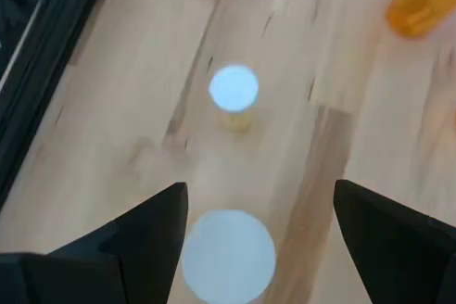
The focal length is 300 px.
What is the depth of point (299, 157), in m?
0.218
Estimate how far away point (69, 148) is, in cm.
22.5
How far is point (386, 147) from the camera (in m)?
0.217
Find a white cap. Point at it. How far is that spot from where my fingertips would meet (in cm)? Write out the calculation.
Where the fingertips would meet: at (259, 194), depth ≈ 11.0 cm
White cap: at (234, 82), depth ≈ 16.4 cm
Ahead = object depth - fingertip depth = 16.4 - 11.0 = 5.4 cm
Right of the fingertips ≈ -0.9 cm
Down from the fingertips ≈ -5.1 cm
Total distance = √(ahead² + right² + down²) = √(5.4² + (-0.9)² + (-5.1)²) = 7.5 cm
